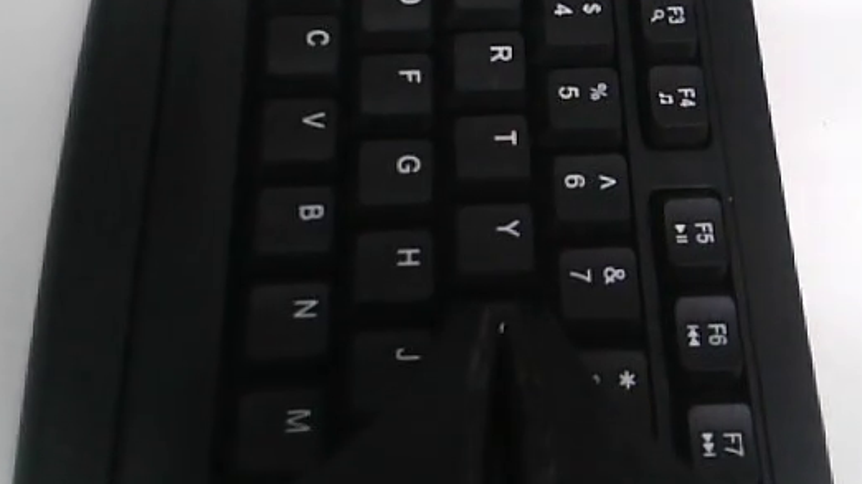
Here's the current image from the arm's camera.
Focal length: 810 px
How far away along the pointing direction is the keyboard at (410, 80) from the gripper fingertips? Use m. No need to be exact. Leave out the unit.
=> 0.06
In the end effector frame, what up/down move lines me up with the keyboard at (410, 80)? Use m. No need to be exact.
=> up by 0.03
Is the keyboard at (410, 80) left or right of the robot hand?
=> left
